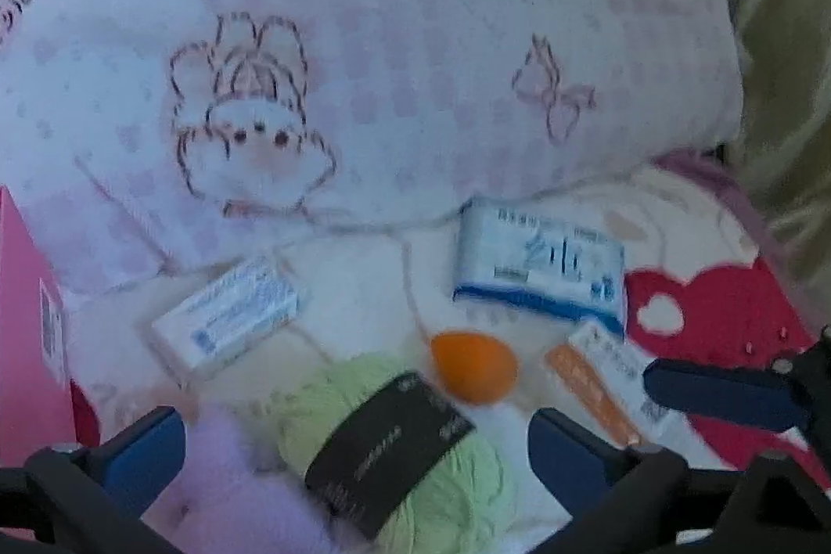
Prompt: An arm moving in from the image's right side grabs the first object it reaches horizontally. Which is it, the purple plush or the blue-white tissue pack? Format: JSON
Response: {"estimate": "the blue-white tissue pack"}

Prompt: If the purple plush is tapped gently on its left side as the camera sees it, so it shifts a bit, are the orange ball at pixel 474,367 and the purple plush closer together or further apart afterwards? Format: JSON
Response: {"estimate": "closer together"}

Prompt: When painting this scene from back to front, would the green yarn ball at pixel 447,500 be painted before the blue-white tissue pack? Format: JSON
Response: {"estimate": "no"}

